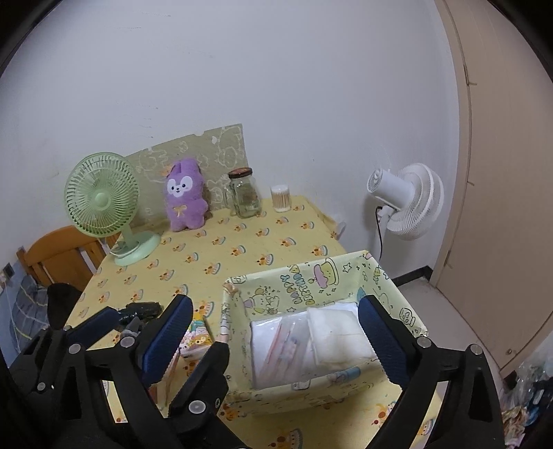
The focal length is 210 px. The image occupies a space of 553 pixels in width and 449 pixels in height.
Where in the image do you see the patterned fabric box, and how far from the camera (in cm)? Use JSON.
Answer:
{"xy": [294, 276], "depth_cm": 26.7}

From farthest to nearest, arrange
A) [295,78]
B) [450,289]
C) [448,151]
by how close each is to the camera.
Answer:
[450,289] > [448,151] > [295,78]

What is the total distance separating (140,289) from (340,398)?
0.449 m

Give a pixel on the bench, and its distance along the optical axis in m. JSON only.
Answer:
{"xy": [242, 241], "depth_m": 0.525}

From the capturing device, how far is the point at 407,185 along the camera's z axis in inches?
23.88

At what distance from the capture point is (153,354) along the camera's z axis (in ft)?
0.216

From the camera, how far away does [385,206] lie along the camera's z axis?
665 mm

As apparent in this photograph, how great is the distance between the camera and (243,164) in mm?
675

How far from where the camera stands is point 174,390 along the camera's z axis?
0.215 meters

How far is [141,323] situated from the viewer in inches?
11.19

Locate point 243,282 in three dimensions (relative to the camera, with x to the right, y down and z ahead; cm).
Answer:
(-3.9, 5.5, 26.0)

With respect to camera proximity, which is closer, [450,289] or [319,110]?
[319,110]

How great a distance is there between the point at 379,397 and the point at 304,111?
751 millimetres

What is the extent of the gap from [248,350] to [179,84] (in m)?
0.728

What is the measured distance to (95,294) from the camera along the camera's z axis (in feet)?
1.307

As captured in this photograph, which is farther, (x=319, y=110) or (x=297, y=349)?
(x=319, y=110)

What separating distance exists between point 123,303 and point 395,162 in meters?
1.038

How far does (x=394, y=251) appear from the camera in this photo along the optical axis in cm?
100.4

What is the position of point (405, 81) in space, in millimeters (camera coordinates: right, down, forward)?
(539, -641, 569)
